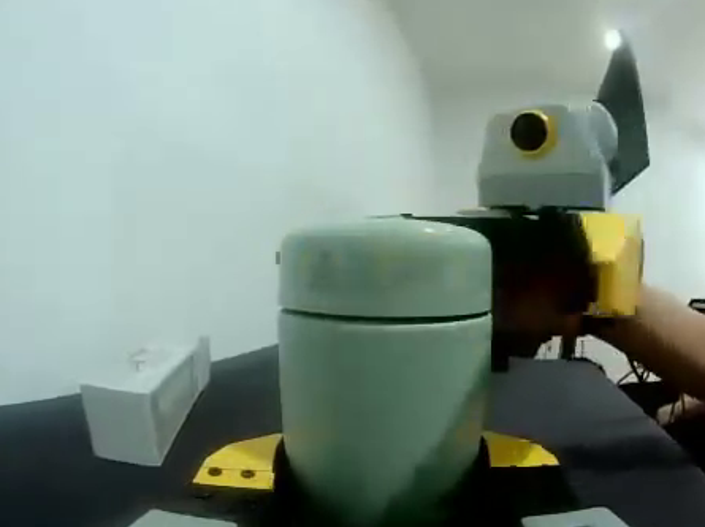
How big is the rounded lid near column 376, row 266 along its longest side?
approx. 5.0 centimeters
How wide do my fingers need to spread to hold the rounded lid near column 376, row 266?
approx. 2.1 centimeters
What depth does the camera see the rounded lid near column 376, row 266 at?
approx. 6.8 centimeters
